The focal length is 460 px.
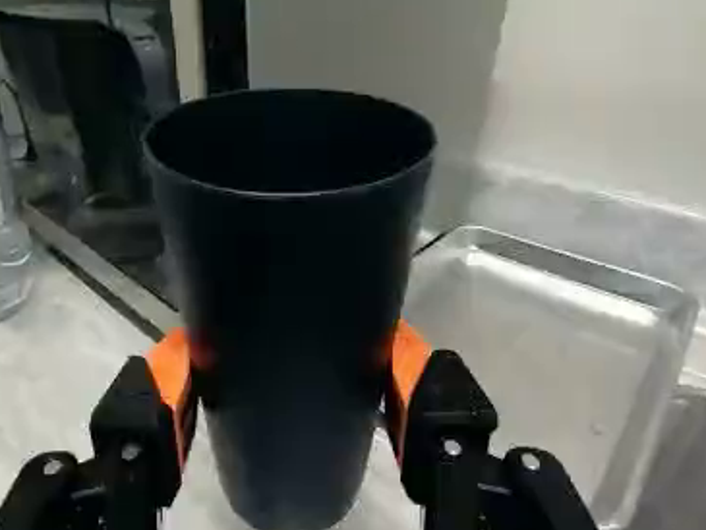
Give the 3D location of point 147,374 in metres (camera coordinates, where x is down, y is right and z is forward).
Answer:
(0.033, -0.062, 0.132)

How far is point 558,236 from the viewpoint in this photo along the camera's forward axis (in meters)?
0.565

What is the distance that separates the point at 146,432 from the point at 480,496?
0.086 meters

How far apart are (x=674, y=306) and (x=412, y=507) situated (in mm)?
342

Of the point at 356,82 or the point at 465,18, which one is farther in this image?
the point at 465,18

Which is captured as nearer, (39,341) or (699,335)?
(39,341)

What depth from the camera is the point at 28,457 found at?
0.955ft

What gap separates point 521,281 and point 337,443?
1.419 ft

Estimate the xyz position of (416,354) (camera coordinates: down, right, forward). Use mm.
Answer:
(30, 20, 156)

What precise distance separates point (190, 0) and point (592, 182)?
478mm

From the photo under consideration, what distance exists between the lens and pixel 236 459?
0.150 meters

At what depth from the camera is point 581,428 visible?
0.360 meters

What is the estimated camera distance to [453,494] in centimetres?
11.7

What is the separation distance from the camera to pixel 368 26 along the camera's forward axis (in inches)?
11.78

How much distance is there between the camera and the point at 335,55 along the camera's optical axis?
283mm

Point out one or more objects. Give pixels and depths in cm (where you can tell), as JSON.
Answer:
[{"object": "metal tray", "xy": [536, 351], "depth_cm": 43.5}, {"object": "upright cup", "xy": [294, 329]}]

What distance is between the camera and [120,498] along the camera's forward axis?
0.106 metres

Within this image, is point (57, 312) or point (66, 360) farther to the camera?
point (57, 312)
